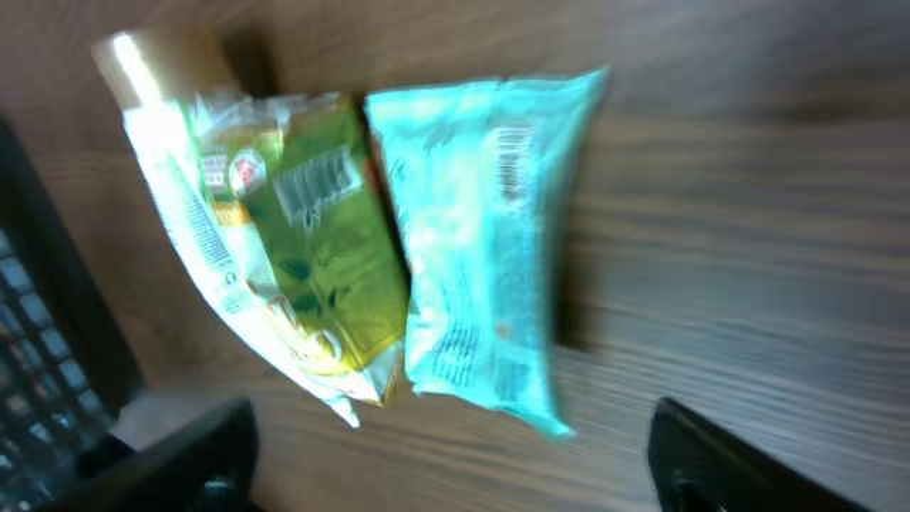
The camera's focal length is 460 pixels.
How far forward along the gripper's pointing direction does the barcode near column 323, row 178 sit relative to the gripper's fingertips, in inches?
4.3 in

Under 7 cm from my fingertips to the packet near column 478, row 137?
no

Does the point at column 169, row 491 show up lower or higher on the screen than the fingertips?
lower

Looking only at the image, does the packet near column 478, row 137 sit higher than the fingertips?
yes

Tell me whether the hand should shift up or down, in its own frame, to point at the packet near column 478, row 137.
up

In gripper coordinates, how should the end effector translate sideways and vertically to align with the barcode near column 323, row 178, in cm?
left by 5.2 cm, up by 2.2 cm

